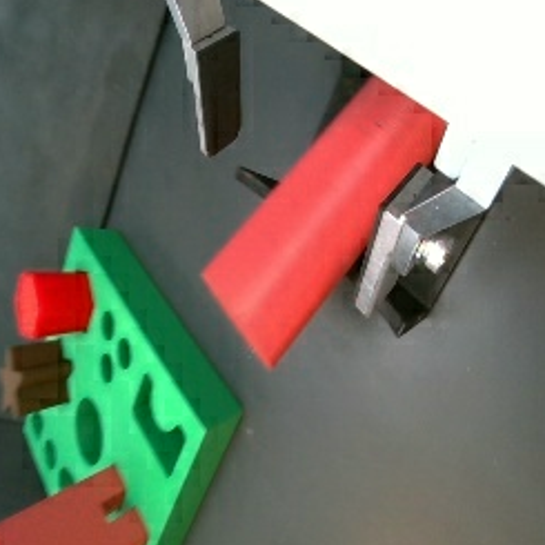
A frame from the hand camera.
Query: Who's closer to the camera, the spot at pixel column 361, row 185 or the spot at pixel column 3, row 492?
Result: the spot at pixel column 361, row 185
Query: Which object has the greater depth, the spot at pixel column 279, row 357 or the spot at pixel column 145, row 34?
Result: the spot at pixel column 145, row 34
Query: How much farther from the camera is the spot at pixel column 308, row 65 than the spot at pixel column 234, row 294? (Unit: mm)
Result: 114 millimeters
Query: Give the depth of the spot at pixel column 18, row 61 relative to the camera. (Unit: mm)
Result: 342 millimeters
Query: Report the point-to-point distance between the spot at pixel column 279, row 357 and the spot at pixel column 361, row 185. (Unit: mm)
Result: 75 millimeters
Query: Quick check: how far is the spot at pixel column 308, row 65 from the spot at pixel column 3, row 492? (Unit: mm)
Result: 519 millimeters
